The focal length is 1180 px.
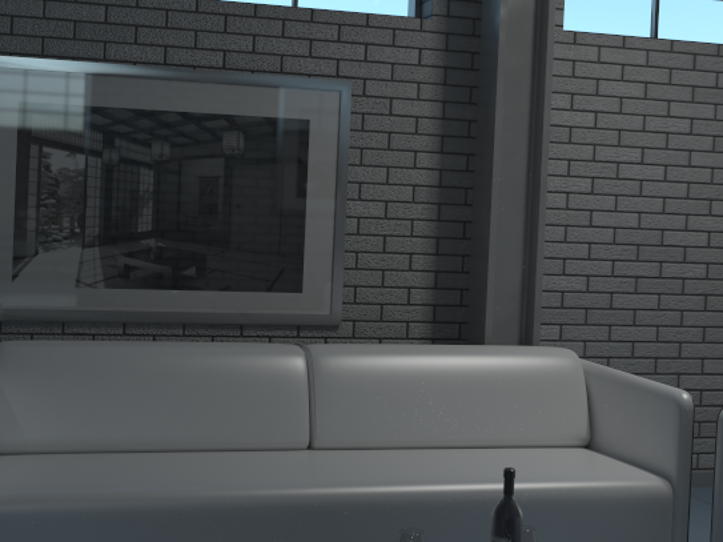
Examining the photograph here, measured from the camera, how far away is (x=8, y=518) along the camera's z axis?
3.24 meters

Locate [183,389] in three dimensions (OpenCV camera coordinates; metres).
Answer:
(-0.60, 0.40, 3.96)

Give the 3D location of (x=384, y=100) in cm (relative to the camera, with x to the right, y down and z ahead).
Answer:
(9, -71, 490)

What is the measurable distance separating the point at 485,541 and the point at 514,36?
2145 mm

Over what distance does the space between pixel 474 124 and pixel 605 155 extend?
0.63 metres

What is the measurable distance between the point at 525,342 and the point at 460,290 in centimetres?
36

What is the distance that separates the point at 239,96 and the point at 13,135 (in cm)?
89

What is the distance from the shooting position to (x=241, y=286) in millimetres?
4768

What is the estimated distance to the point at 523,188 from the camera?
16.0 ft

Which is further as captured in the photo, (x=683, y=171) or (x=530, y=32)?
(x=683, y=171)

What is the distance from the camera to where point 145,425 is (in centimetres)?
390

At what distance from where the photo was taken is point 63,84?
178 inches

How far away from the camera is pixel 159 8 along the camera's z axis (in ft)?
15.1

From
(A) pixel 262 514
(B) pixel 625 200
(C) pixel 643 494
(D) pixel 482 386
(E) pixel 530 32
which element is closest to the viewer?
(A) pixel 262 514

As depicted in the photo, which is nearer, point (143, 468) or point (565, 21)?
point (143, 468)

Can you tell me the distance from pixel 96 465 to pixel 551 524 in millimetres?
1419

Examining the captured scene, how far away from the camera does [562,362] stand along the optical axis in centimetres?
440

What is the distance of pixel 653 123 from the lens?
525 centimetres

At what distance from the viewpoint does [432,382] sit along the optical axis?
4216mm

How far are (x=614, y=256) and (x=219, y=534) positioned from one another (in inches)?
99.3

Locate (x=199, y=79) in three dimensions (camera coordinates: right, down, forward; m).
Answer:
(-0.65, -0.76, 4.66)

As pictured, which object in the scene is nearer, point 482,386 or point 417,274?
point 482,386

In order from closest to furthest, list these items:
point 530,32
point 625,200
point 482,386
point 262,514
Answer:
point 262,514
point 482,386
point 530,32
point 625,200
